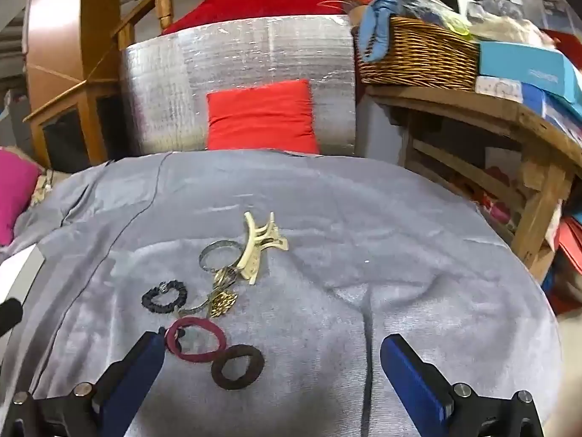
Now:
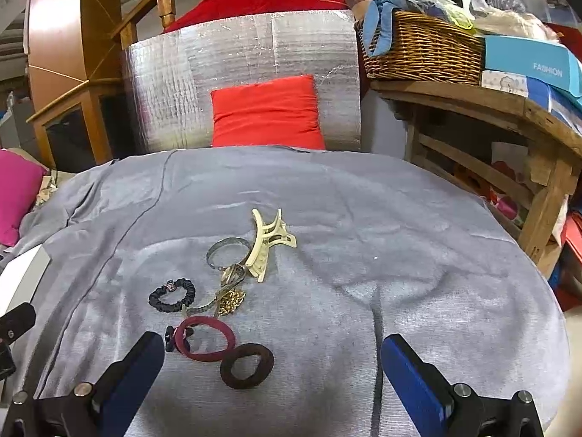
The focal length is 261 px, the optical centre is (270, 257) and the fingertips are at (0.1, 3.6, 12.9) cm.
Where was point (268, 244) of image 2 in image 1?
[260, 247]
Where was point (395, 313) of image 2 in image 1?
[385, 315]
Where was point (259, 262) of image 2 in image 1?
[251, 265]
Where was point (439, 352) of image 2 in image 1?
[430, 354]
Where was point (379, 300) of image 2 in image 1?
[369, 303]
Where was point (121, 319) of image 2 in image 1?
[114, 319]
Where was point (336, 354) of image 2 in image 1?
[326, 355]
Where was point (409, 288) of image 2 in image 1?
[401, 291]
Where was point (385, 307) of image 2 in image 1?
[375, 309]
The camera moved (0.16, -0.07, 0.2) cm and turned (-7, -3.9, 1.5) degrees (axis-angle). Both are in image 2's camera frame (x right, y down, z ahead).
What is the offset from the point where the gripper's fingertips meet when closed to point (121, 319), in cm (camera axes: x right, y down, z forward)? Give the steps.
In image 1: (114, 319)
Lens distortion: too large to triangulate
Depth ~ 27.1 cm
Right of the camera ~ -17.9 cm
Down from the camera ~ 7.5 cm
From the fingertips = (right, down, depth) - fingertips = (-17.9, 7.5, 27.1) - (0.1, 3.6, 12.9) = (-18.0, 3.9, 14.2) cm
Between the fingers? no
